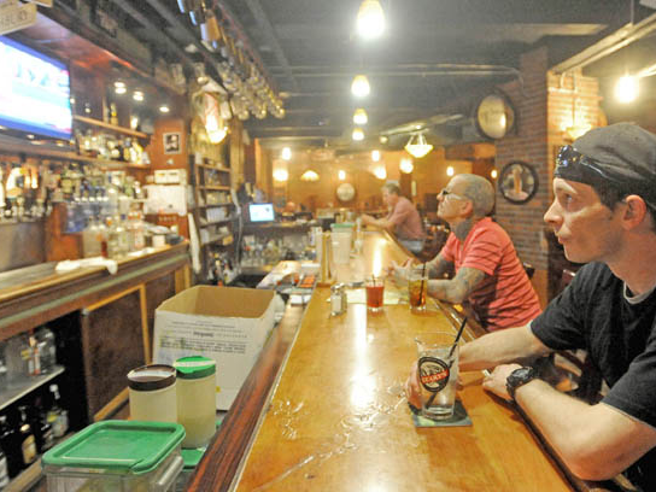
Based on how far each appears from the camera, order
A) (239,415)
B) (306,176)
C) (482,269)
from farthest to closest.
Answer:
(306,176) → (482,269) → (239,415)

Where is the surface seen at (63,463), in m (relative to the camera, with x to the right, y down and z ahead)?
(-0.42, 0.35, 0.79)

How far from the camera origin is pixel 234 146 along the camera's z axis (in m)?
9.56

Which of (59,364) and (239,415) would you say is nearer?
(239,415)

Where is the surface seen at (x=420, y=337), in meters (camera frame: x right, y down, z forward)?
(0.22, 0.22, 1.12)

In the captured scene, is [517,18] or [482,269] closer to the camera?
[482,269]

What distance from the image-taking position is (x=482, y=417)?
41.1 inches

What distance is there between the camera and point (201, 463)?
0.94 metres

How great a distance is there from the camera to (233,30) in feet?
13.6

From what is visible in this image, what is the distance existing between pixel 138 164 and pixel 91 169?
3.46 feet

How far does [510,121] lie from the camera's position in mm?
6447

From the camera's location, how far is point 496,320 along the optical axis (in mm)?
2537

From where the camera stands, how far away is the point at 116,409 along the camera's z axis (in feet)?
11.7

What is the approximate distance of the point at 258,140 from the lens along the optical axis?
13102 millimetres

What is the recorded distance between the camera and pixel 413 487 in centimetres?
80

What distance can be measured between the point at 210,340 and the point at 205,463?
0.59 m

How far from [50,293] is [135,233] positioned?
173 centimetres

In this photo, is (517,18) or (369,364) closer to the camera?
(369,364)

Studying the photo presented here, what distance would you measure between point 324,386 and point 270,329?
0.57 m

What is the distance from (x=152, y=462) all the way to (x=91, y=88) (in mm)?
4738

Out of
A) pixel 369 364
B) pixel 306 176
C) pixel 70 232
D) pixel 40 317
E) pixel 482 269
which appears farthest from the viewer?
pixel 306 176

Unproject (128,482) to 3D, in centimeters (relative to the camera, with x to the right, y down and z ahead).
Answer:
(-32, 38, 79)

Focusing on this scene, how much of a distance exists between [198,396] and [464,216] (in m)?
2.13
